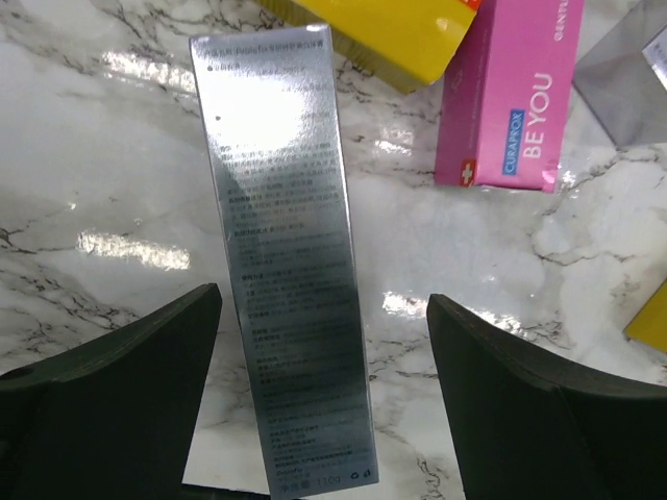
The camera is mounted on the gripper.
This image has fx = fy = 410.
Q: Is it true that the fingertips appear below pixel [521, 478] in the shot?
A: No.
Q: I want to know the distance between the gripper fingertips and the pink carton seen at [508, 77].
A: It measures 10.3 centimeters.
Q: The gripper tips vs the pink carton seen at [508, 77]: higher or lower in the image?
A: In the image, the gripper tips appear lower than the pink carton seen at [508, 77].
